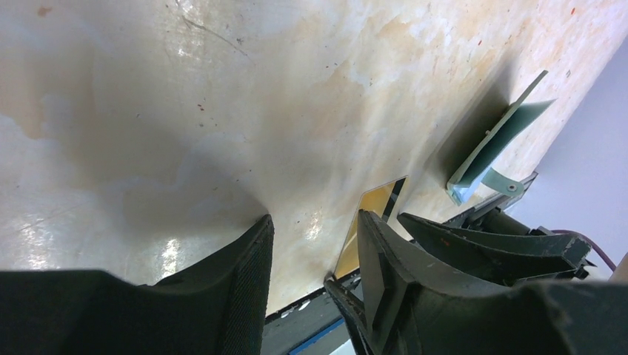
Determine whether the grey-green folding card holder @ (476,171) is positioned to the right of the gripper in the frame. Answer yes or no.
yes

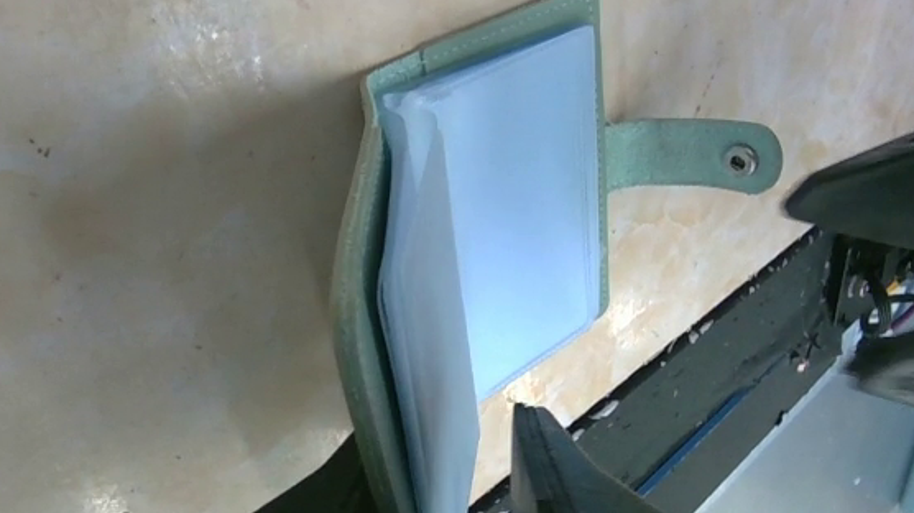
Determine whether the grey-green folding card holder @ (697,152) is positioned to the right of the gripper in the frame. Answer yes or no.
yes

